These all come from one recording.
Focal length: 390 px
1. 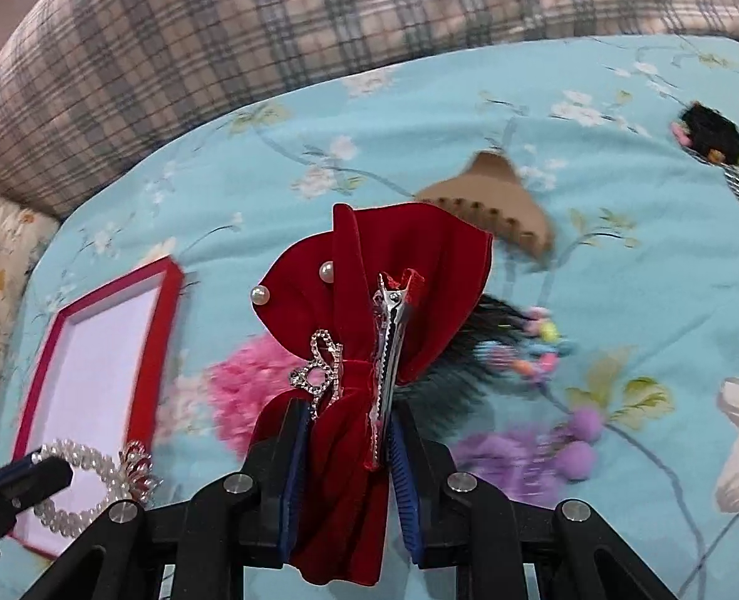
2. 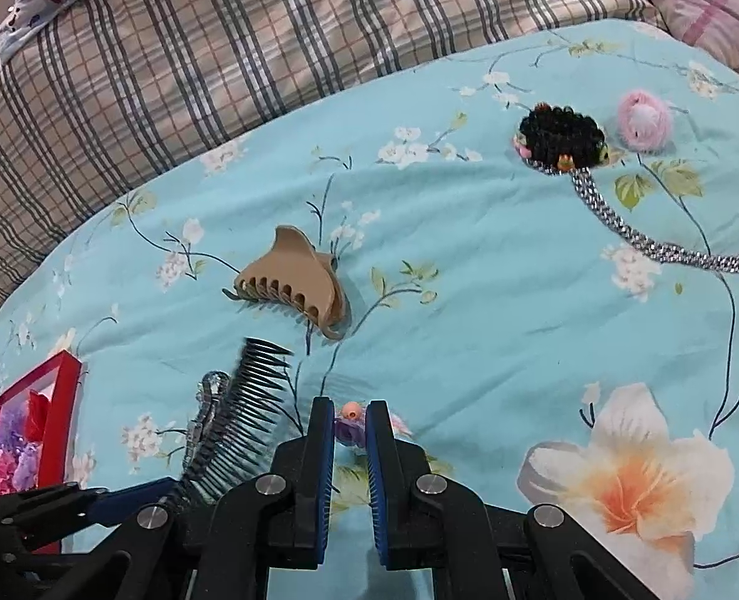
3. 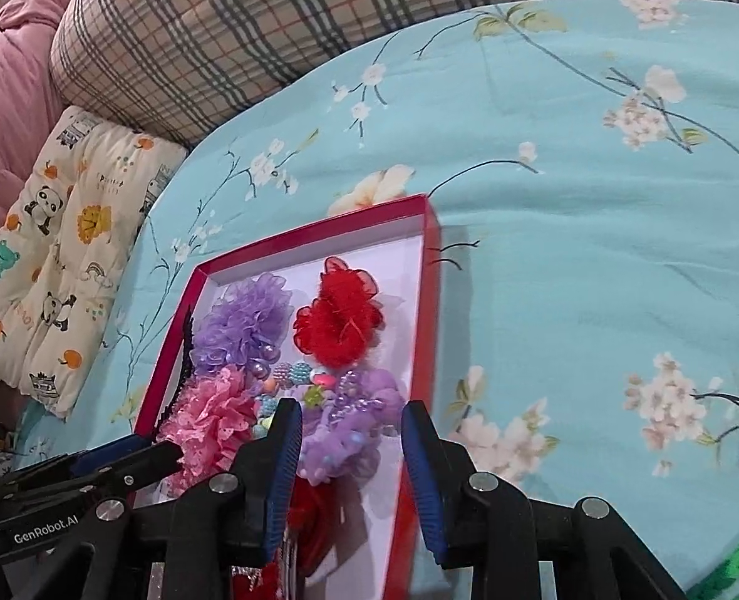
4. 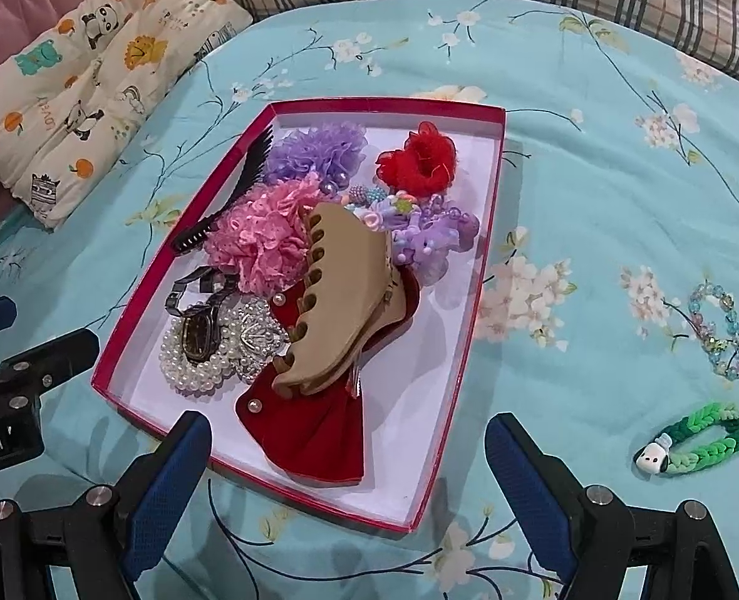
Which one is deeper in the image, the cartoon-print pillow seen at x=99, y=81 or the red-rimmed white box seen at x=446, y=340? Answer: the cartoon-print pillow
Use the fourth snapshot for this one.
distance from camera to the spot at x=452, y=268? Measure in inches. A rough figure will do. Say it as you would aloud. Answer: nine inches
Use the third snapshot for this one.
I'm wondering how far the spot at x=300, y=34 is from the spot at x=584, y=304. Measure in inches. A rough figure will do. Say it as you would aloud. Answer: fifteen inches
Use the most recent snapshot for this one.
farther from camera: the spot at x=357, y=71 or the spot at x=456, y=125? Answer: the spot at x=357, y=71
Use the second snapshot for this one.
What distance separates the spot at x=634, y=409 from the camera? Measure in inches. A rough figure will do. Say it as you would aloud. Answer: five inches
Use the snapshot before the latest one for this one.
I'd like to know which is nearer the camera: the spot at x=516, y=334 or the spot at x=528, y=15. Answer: the spot at x=516, y=334
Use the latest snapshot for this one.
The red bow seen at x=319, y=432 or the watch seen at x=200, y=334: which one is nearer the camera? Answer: the red bow
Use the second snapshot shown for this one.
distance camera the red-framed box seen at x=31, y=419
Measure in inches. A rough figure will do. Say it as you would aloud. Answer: eleven inches
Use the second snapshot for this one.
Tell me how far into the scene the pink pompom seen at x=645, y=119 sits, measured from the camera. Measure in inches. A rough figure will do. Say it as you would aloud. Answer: eight inches
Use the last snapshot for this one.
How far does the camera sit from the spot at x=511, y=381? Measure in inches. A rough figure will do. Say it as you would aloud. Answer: seven inches
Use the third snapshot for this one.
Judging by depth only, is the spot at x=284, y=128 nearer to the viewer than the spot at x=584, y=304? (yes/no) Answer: no
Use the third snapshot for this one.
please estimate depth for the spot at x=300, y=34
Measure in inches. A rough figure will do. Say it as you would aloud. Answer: thirteen inches
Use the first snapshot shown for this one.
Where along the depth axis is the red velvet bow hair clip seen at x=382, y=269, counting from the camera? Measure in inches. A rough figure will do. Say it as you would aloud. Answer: five inches
